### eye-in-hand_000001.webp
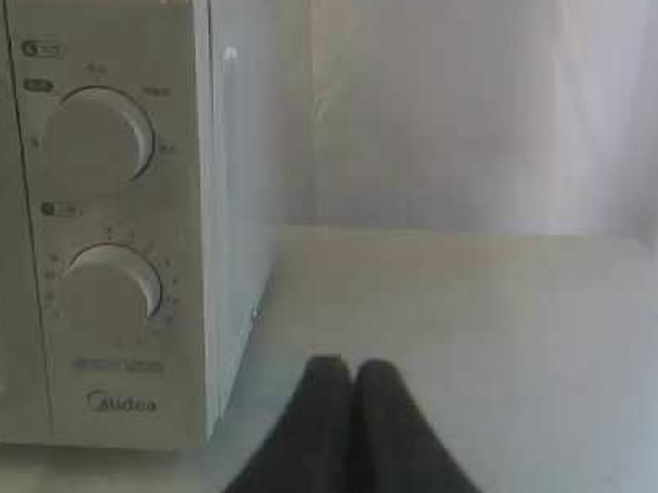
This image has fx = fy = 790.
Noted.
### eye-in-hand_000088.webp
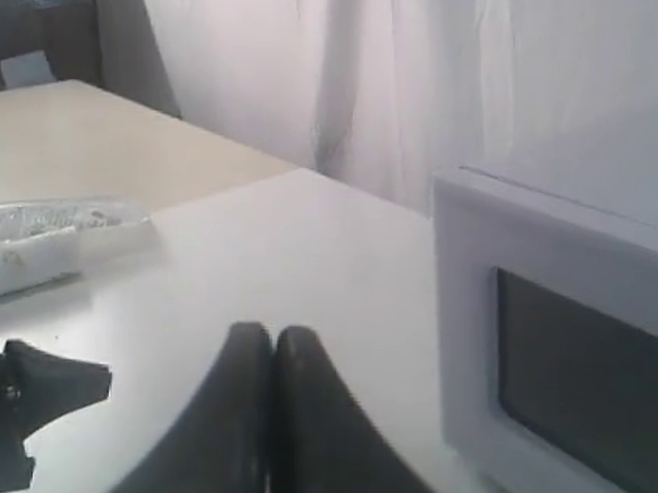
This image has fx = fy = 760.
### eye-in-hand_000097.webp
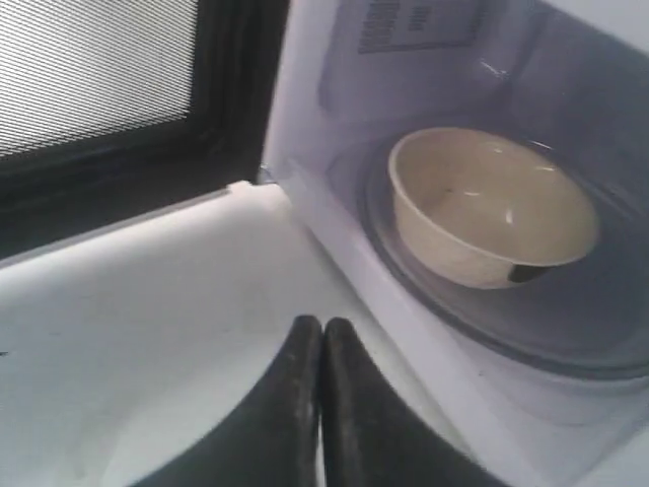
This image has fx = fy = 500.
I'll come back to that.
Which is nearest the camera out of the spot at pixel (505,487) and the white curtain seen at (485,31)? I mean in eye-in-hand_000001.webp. spot at pixel (505,487)
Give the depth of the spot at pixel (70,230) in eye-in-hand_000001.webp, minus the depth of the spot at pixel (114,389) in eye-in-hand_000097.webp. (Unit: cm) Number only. 11.0
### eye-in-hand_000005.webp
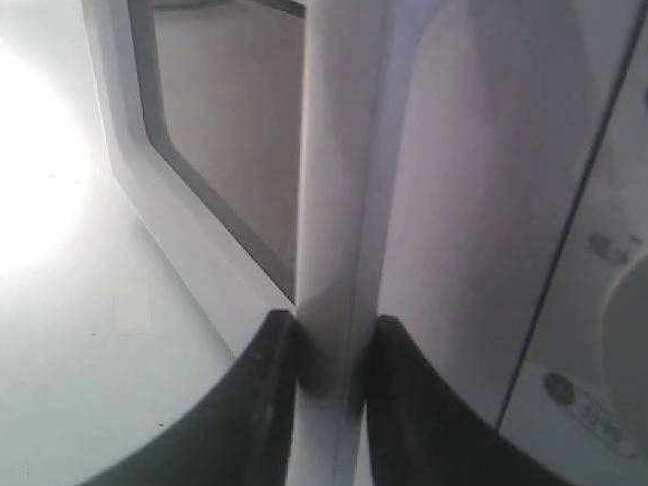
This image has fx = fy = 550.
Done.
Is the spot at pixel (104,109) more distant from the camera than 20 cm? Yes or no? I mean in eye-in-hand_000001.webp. Yes
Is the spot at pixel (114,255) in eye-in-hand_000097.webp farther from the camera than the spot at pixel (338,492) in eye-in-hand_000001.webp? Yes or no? Yes
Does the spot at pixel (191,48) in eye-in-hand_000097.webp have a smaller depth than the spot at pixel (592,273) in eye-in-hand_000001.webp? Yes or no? Yes
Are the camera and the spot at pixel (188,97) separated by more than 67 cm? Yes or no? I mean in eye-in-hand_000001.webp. No
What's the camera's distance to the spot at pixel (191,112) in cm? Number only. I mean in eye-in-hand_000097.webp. 36.0
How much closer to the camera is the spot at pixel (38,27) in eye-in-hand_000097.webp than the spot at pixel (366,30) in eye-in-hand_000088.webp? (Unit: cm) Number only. 99.7
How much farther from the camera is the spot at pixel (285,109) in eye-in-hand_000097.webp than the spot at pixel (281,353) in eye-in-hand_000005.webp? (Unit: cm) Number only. 24.7
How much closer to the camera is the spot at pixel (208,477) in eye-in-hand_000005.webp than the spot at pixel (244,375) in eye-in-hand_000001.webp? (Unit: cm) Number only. 49.8
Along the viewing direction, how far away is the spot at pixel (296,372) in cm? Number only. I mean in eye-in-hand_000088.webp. 10.0
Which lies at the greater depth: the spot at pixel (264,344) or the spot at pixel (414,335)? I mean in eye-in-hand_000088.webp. spot at pixel (414,335)
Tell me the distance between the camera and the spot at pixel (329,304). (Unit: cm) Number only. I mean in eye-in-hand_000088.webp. 94.5
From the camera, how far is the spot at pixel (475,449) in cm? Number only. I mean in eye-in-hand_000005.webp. 7.2
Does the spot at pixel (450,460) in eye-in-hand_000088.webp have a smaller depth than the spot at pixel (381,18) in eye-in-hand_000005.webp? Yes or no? No
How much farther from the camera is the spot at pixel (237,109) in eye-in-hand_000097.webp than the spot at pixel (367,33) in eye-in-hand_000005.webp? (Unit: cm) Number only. 26.8
